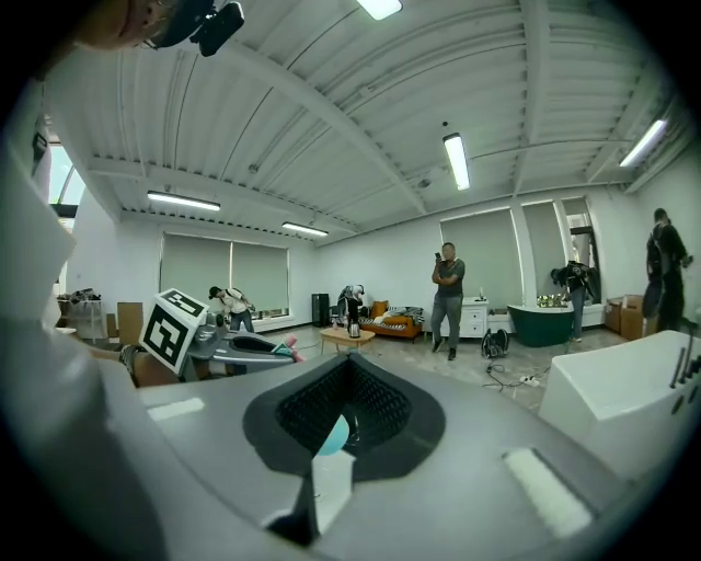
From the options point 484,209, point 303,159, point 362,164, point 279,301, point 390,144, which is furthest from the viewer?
point 279,301

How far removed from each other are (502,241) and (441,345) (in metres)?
2.45

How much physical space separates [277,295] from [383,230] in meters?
3.67

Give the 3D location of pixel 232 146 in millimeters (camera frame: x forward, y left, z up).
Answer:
(1435, 1423, 1561)

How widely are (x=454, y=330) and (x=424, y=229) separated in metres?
2.43

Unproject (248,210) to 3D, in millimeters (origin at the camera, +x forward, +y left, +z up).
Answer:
(3163, 2255, 1423)

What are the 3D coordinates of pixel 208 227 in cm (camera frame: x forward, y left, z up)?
(326.7, 351.1, 119.6)

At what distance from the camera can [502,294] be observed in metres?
2.66

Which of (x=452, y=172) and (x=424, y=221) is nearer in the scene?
(x=452, y=172)

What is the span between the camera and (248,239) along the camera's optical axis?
4.14 metres

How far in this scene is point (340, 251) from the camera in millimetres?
5181

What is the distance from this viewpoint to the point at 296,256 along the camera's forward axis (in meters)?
5.29

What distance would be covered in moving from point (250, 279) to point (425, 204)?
16.045ft

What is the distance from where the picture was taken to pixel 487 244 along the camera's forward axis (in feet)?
9.36

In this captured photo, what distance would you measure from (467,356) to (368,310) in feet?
8.35

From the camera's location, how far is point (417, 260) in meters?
3.76

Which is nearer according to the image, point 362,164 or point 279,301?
point 362,164

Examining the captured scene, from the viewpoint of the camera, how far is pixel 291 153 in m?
1.79

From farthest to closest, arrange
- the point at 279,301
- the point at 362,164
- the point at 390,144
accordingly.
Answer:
the point at 279,301, the point at 362,164, the point at 390,144

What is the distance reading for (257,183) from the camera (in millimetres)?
2267

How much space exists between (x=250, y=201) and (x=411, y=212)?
332.6cm

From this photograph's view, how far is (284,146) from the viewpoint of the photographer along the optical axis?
1.64 m

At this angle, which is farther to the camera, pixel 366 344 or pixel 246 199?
pixel 366 344
